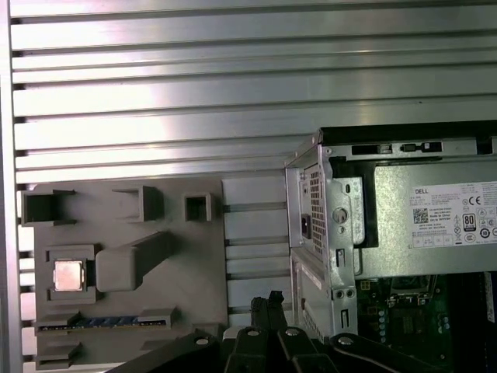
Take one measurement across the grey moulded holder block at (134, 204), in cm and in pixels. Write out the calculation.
Real size: about 5.0 cm
Opposite edges: (119, 206), (162, 201)
Apparent size = sqrt((162 - 119)^2 + (206 - 201)^2) = 43 px
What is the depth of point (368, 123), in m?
0.371
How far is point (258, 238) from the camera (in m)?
0.365
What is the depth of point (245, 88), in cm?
37.0
